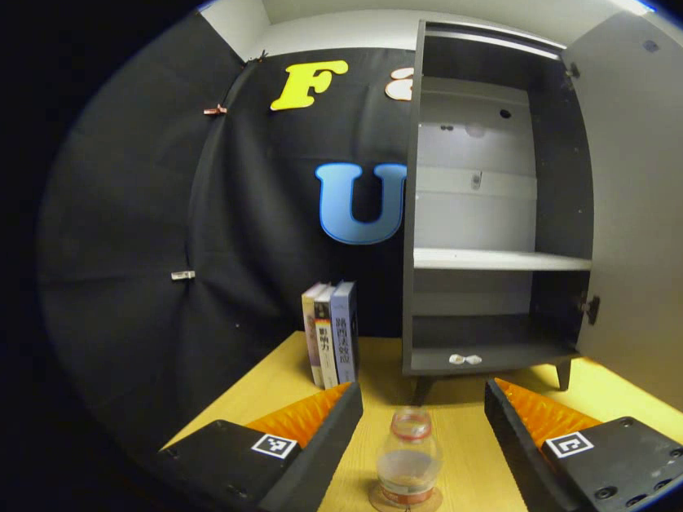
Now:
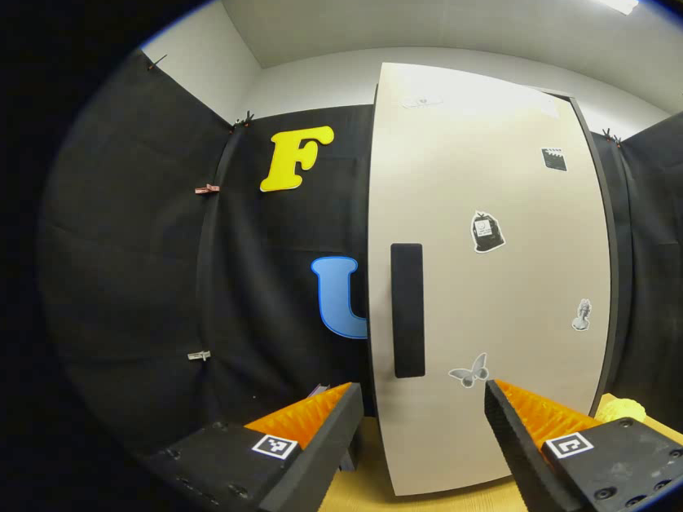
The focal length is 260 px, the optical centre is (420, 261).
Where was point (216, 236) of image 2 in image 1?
[217, 152]
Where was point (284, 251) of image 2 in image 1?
[288, 159]
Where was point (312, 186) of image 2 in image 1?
[322, 106]
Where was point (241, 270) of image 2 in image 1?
[240, 181]
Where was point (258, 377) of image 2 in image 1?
[244, 297]
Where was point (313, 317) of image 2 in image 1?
[312, 223]
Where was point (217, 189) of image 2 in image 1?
[225, 111]
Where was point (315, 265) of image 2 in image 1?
[319, 170]
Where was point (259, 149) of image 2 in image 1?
[273, 77]
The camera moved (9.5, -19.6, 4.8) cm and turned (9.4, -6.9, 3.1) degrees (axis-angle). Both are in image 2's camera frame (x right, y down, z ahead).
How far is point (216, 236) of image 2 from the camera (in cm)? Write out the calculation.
Match in image 1: (217, 152)
Lens distortion: too large to triangulate
Estimated depth ≈ 77.1 cm
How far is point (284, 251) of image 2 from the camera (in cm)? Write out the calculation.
Match in image 1: (288, 159)
Lens distortion: too large to triangulate
Estimated depth ≈ 80.7 cm
